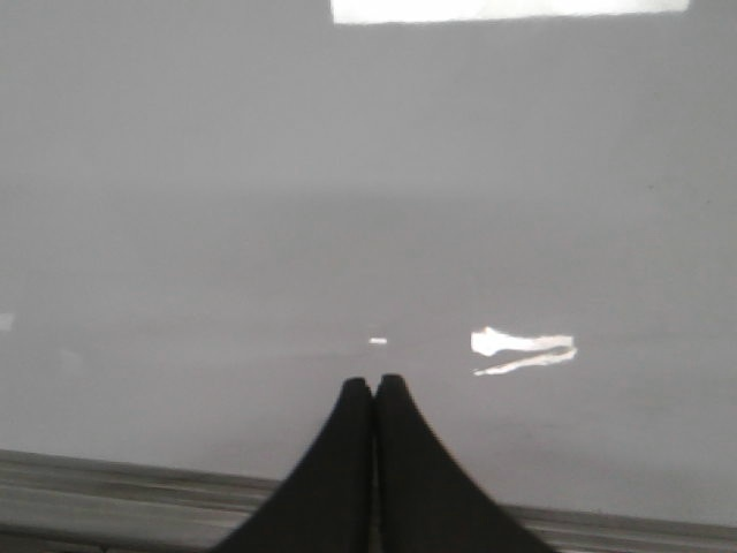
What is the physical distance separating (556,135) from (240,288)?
0.108 m

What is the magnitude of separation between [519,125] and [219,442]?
0.133m

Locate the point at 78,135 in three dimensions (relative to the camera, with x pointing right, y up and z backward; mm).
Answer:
(-92, 41, -178)

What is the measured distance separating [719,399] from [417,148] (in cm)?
11.2

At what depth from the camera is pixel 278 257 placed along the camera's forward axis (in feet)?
0.568

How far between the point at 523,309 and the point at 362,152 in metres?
0.068

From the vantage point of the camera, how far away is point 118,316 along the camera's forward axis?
6.87 inches

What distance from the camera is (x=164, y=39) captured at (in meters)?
0.179

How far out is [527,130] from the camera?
0.174 m

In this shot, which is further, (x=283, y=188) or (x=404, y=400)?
(x=283, y=188)

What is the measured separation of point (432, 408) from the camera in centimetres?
16.5

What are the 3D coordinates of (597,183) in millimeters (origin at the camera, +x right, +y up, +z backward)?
(68, 24, -171)

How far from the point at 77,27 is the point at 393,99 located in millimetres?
101

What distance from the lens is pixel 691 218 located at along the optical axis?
0.168 metres

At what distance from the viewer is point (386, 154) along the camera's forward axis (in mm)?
174

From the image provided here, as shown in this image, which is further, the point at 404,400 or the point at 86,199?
the point at 86,199

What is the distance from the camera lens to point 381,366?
167mm

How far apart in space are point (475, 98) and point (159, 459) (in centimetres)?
14.5

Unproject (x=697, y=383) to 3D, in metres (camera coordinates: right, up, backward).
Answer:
(0.091, -0.033, -0.160)

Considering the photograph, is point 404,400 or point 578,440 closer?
point 404,400

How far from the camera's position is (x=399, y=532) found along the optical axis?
0.212ft

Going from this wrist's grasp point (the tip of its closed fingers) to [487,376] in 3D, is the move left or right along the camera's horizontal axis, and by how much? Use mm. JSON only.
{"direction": "right", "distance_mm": 33}

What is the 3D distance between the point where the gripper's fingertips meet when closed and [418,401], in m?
0.050

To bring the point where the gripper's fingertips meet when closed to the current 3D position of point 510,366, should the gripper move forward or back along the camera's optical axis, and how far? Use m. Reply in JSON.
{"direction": "forward", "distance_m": 0.048}

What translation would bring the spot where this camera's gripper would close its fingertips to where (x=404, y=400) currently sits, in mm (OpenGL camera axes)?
(5, 8, 19)
